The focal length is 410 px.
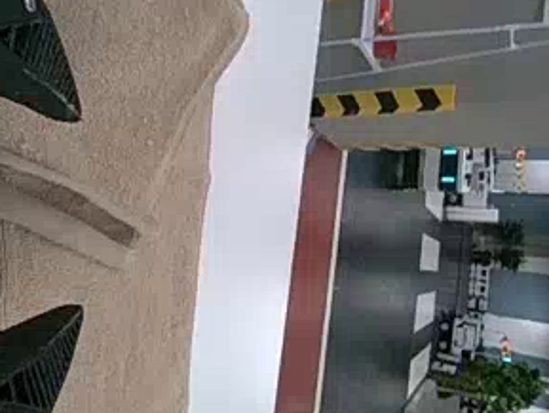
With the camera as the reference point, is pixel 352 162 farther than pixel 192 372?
Yes

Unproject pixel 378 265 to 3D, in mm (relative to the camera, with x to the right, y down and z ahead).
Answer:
(1043, 596, 4259)

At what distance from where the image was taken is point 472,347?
845.0 centimetres

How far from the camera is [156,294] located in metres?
0.302

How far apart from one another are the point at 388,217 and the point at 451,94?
262.3 centimetres

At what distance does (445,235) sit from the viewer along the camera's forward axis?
8355mm

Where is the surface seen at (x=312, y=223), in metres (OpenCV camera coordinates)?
(0.239, 0.111, 2.710)

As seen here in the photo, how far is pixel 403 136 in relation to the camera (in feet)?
8.080

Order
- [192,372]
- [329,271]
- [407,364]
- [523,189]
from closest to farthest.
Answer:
[192,372] < [329,271] < [407,364] < [523,189]

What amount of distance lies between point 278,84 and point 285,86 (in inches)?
0.68

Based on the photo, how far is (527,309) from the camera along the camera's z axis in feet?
42.238

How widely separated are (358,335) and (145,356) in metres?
3.710

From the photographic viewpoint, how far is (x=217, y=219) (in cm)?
37.4

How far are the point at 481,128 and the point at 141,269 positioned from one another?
7.516 ft

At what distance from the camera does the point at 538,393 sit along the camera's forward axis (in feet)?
26.174

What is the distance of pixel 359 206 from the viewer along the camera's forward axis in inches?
139.65

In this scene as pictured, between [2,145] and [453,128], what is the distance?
92.61 inches

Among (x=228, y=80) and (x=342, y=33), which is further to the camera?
(x=342, y=33)

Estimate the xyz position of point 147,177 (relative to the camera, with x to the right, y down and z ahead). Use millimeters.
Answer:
(-88, -20, 278)

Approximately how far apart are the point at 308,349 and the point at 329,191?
1.091 metres

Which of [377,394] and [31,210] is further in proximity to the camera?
[377,394]

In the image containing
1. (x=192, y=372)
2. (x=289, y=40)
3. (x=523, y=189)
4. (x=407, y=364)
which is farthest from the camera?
(x=523, y=189)

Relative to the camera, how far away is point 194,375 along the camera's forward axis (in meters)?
0.362
